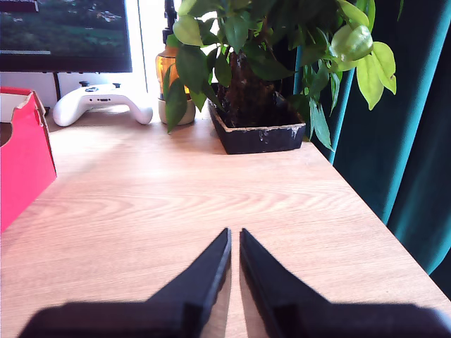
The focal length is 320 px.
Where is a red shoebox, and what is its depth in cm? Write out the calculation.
Pixel: (25, 158)
Edge pixels: (28, 89), (28, 206)
Size in the image = 206 − 89 = 117 px
Actual size ≈ 12.4 cm
Distance = focal length × actual size / size in the image = 320 × 12.4 / 117 = 33.9 cm
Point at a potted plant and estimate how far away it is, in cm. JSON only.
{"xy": [247, 91], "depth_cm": 49.2}
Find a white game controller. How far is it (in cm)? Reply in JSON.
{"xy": [102, 102], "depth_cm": 53.0}
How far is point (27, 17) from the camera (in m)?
0.378
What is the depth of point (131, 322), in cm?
5.3
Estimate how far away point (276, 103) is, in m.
0.536
